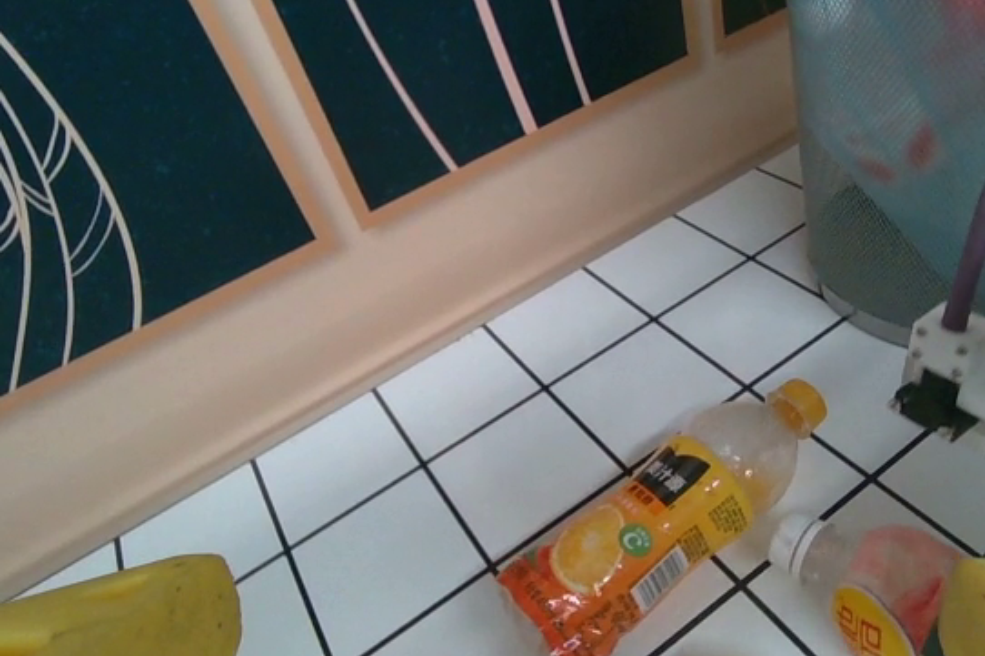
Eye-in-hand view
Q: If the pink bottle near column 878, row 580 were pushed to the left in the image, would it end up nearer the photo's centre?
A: yes
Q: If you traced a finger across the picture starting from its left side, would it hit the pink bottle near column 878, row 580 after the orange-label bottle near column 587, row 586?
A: yes
